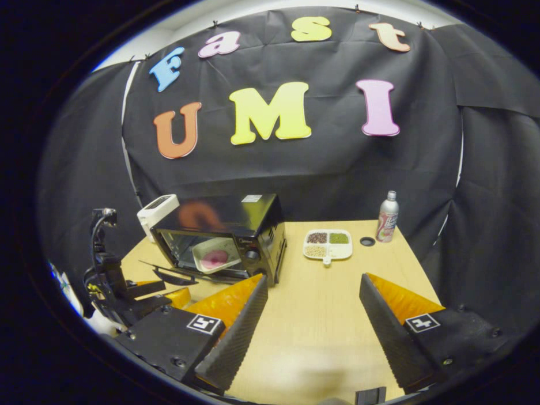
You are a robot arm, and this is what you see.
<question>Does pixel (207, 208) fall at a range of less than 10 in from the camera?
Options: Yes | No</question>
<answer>No</answer>
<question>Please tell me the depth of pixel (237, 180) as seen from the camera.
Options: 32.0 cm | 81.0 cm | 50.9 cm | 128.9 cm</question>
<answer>81.0 cm</answer>
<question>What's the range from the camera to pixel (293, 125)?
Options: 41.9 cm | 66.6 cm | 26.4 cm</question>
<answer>66.6 cm</answer>
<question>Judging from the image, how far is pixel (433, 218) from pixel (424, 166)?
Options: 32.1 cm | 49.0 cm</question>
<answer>32.1 cm</answer>
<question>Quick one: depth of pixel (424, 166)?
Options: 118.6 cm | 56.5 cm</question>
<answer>56.5 cm</answer>
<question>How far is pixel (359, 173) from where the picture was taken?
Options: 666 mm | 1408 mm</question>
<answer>666 mm</answer>
